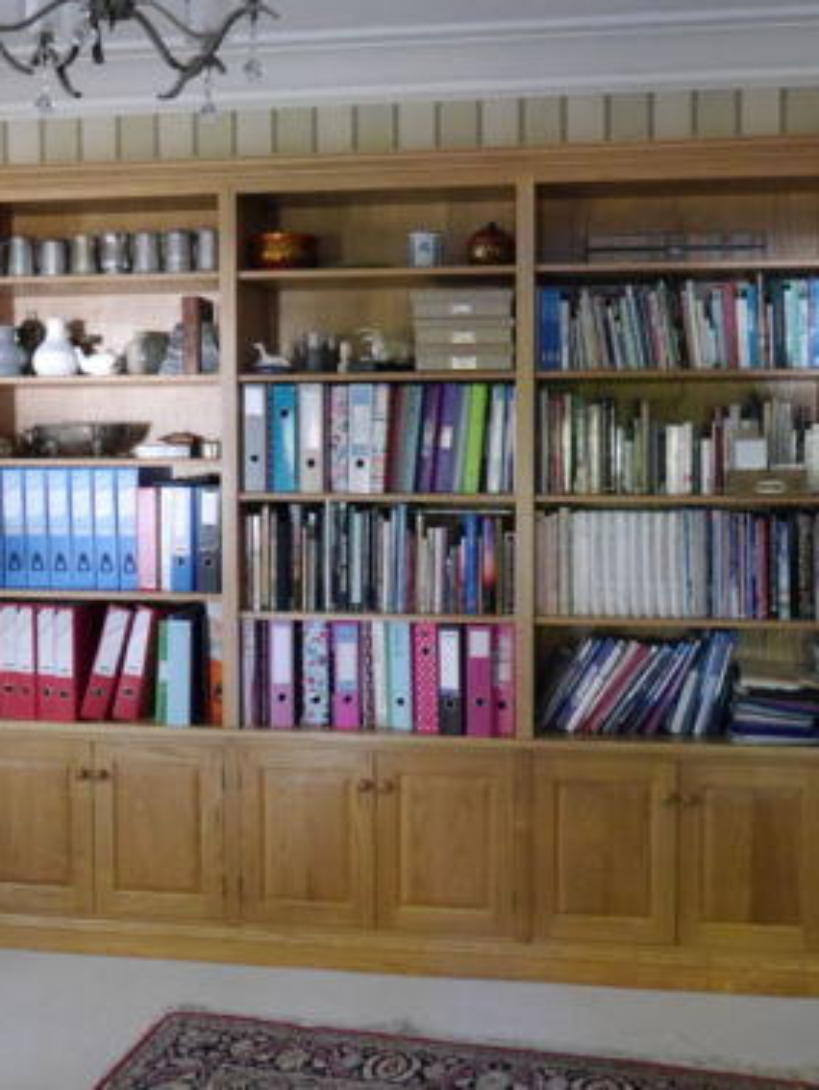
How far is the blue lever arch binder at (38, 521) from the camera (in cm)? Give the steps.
Edge pixels: (33, 467), (38, 588)
Real size ≈ 37.0 cm
Apparent size = √((38 − 33)² + (588 − 467)²) = 121 px
Focal length ≈ 1160 px
Distance from the camera = focal length × real size ÷ apparent size = 1160 × 37.0 ÷ 121 = 354.7 cm
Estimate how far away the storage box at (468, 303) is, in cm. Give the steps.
Edge pixels: (411, 304), (513, 302)
Real size ≈ 29.0 cm
Apparent size = √((513 − 411)² + (304 − 302)²) = 102 px
Distance from the camera = focal length × real size ÷ apparent size = 1160 × 29.0 ÷ 102 = 329.8 cm
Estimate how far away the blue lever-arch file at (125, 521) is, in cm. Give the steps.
Edge pixels: (126, 467), (126, 590)
Real size ≈ 37.2 cm
Apparent size = 590 − 467 = 123 px
Distance from the camera = focal length × real size ÷ apparent size = 1160 × 37.2 ÷ 123 = 350.8 cm
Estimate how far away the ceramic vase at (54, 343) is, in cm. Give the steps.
Edge pixels: (54, 317), (54, 377)
Real size ≈ 18.2 cm
Apparent size = 377 − 317 = 60 px
Distance from the camera = focal length × real size ÷ apparent size = 1160 × 18.2 ÷ 60 = 351.9 cm
